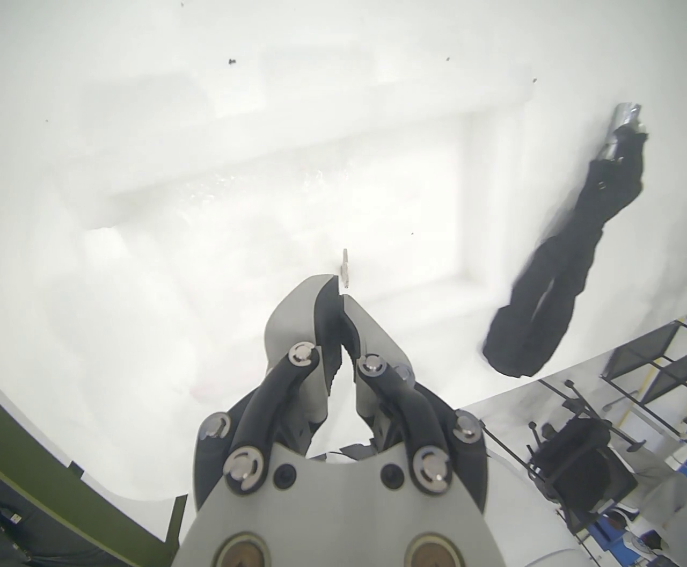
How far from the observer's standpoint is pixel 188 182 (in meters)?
0.157

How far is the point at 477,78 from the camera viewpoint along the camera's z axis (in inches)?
6.57

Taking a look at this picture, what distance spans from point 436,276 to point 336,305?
14.0 cm

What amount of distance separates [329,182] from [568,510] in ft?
7.031

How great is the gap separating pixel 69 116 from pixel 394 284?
23.8 cm

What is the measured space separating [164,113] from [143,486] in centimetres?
35.6

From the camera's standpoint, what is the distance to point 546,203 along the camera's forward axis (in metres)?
0.225

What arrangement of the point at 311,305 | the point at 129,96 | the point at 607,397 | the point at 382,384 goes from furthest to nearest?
the point at 607,397 > the point at 129,96 > the point at 311,305 > the point at 382,384

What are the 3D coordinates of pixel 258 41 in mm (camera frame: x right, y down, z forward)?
(-45, -141, 134)

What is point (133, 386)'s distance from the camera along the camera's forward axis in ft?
0.676

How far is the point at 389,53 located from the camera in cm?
15.0

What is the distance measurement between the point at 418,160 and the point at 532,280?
0.563 ft

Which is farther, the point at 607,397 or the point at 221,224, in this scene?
the point at 607,397

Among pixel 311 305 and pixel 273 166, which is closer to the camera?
pixel 311 305

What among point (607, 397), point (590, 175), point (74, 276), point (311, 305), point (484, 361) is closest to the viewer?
point (311, 305)

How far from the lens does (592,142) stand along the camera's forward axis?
20.8cm

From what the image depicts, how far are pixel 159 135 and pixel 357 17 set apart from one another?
13.4 cm

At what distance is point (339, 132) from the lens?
16.4 cm

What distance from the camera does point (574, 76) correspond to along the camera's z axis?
0.588 feet

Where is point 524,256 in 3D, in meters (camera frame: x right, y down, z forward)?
(0.183, -0.037, 0.246)

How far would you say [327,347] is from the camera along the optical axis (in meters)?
0.111

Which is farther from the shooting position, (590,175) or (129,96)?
(590,175)

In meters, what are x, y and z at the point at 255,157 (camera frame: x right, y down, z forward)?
(-0.053, -0.086, 0.159)
